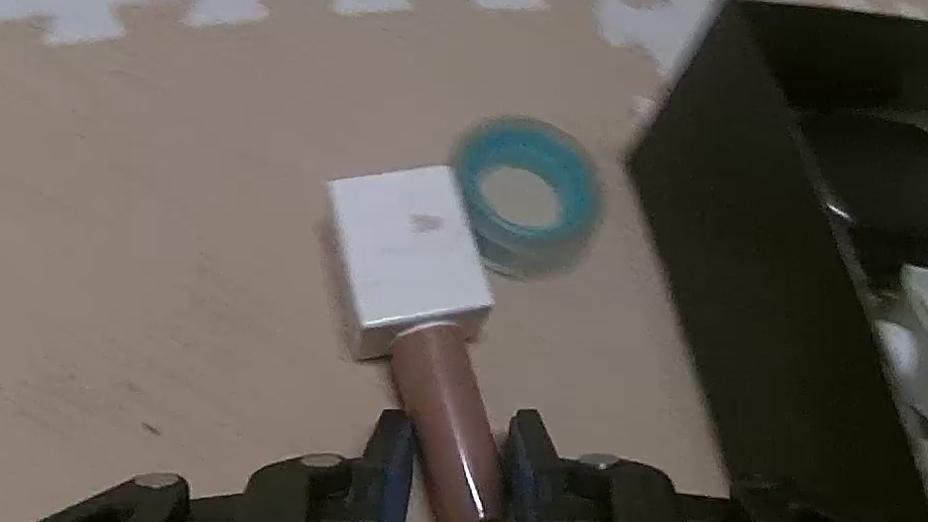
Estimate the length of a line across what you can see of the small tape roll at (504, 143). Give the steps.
True size ≈ 4.6 cm
Opposite edges: (509, 118), (554, 270)
Apparent size = √((554 - 509)² + (270 - 118)²) = 159 px
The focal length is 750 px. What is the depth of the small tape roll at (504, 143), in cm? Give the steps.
Distance from the camera = focal length × true size / apparent size = 750 × 4.6 / 159 = 21.7 cm
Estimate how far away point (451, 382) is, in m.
0.162
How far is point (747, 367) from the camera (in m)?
0.170
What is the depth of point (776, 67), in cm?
19.3
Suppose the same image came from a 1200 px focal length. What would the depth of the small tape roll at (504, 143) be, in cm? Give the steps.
Distance from the camera = focal length × true size / apparent size = 1200 × 4.6 / 159 = 34.7 cm
